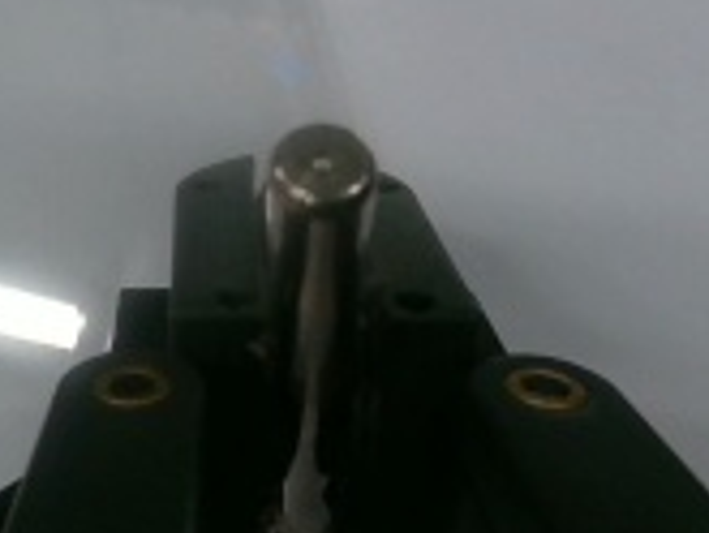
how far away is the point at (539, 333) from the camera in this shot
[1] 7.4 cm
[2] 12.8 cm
[2] 12.8 cm
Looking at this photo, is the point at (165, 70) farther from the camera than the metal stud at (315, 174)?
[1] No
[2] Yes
[2] Yes
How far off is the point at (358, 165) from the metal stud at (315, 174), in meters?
0.004 m
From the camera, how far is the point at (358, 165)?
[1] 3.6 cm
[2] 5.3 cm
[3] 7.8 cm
[3] 7.8 cm
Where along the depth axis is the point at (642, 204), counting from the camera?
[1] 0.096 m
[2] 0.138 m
[2] 0.138 m
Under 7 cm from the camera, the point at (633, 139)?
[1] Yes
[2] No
[2] No
